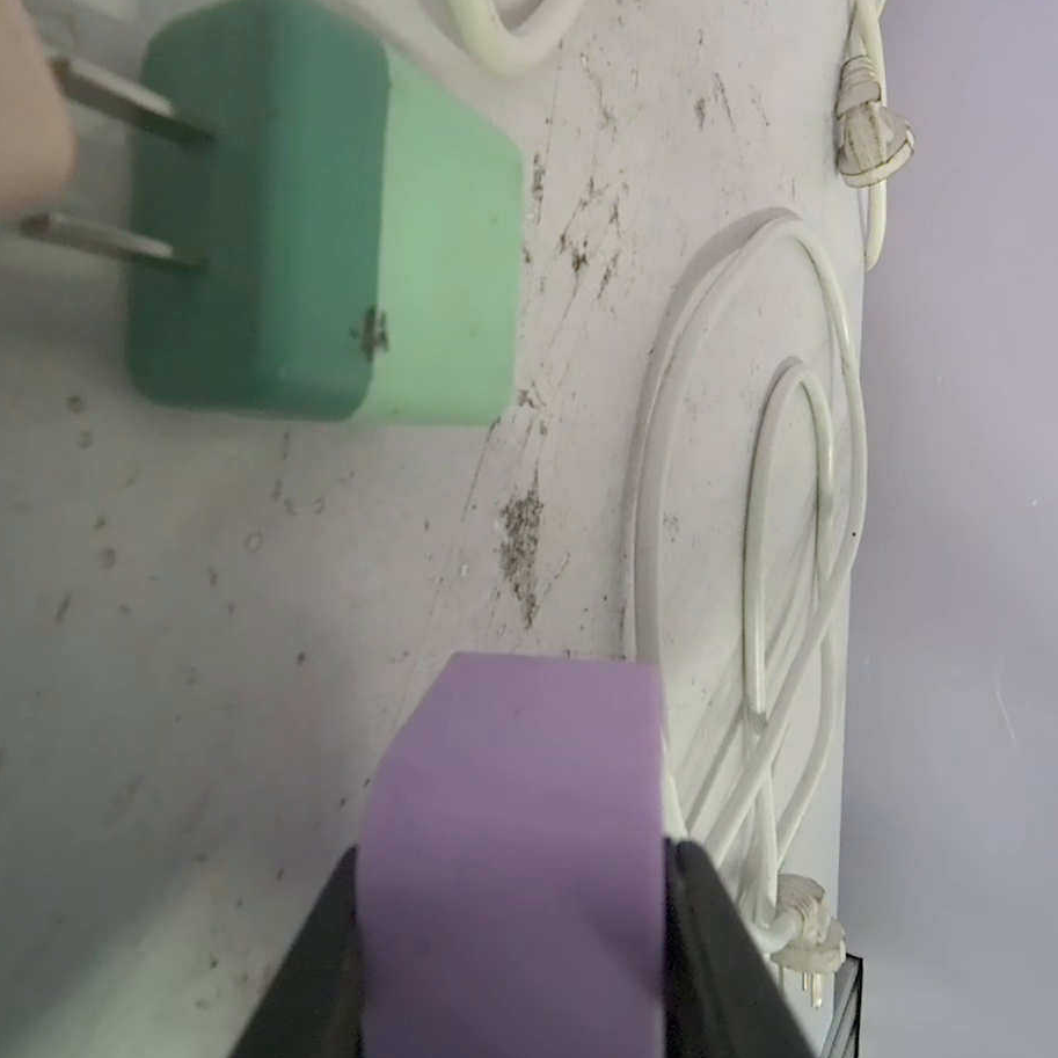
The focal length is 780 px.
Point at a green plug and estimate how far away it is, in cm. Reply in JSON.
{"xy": [323, 249], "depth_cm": 8.1}
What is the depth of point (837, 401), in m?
0.39
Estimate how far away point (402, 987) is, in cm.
7.9
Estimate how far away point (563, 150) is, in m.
0.17
